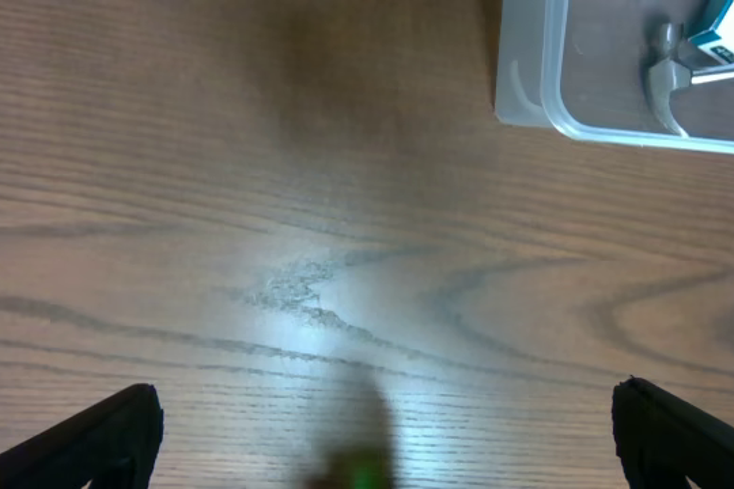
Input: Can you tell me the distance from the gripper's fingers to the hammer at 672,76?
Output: 27.3 cm
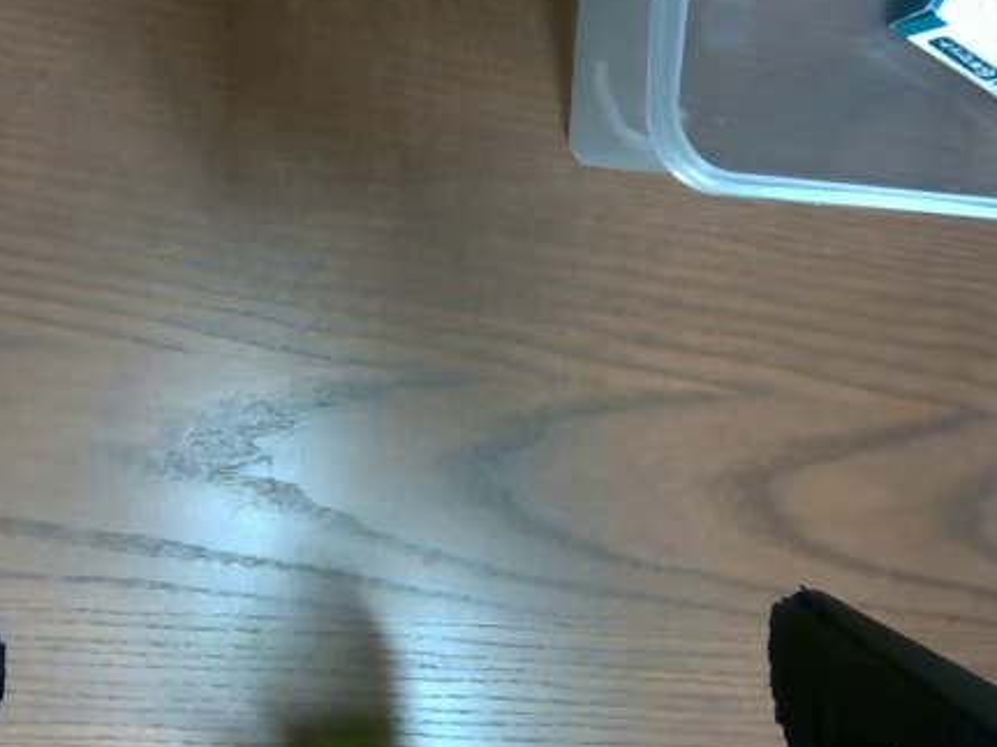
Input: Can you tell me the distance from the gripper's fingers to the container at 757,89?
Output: 24.7 cm
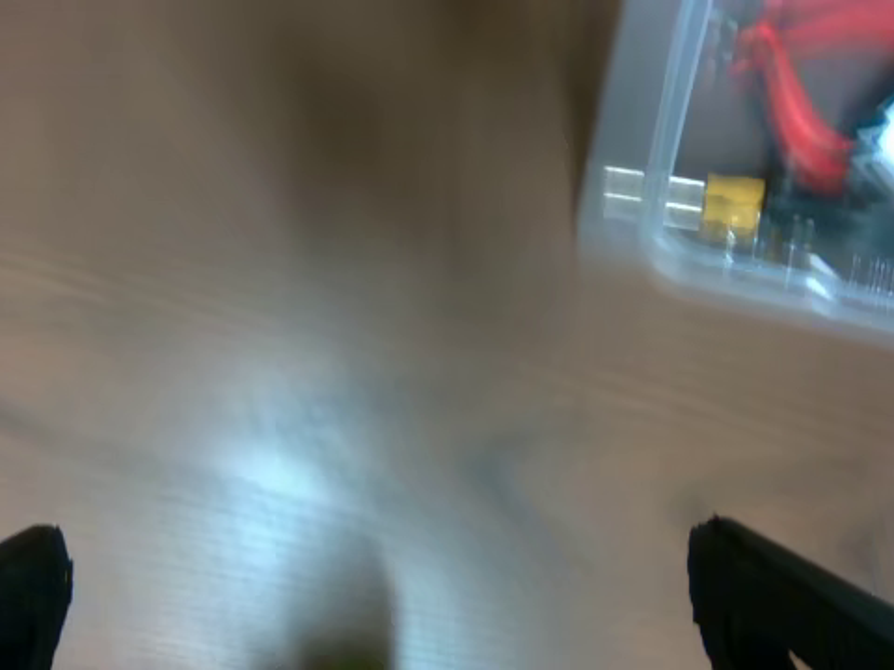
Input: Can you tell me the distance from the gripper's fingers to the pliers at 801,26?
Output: 32.2 cm
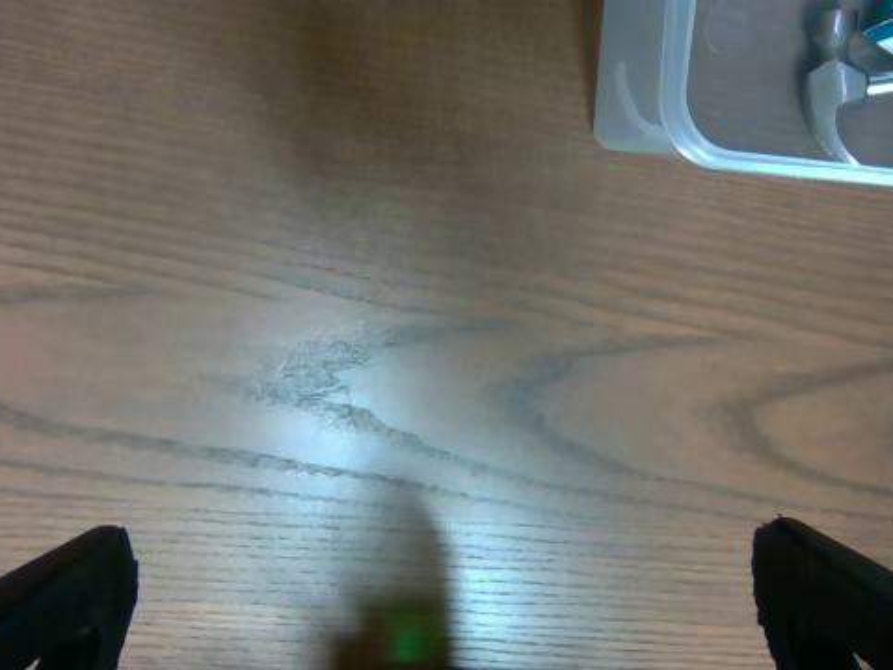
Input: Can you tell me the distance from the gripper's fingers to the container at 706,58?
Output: 24.1 cm
